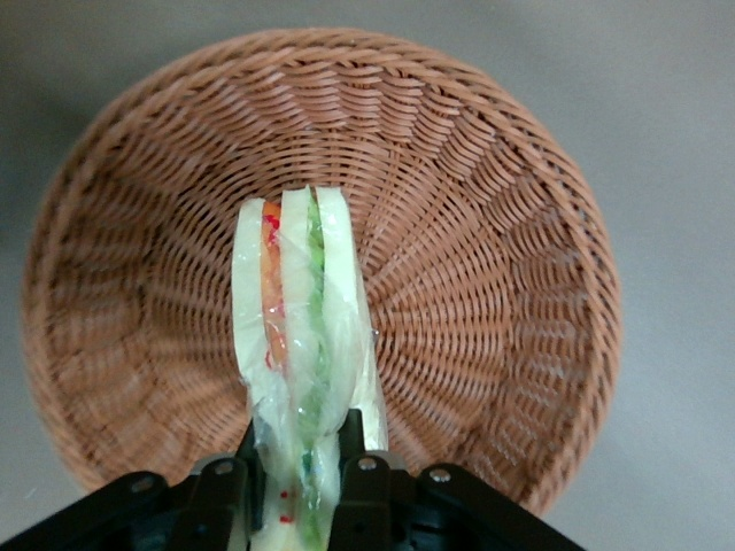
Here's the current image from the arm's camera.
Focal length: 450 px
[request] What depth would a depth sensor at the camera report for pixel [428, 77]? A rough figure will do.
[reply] roughly 197 mm
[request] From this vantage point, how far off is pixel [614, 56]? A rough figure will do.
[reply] roughly 249 mm
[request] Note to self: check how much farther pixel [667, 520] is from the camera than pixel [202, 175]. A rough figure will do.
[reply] roughly 53 mm
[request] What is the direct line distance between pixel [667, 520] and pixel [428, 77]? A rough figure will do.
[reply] roughly 322 mm
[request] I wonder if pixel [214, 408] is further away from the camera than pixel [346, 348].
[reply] yes
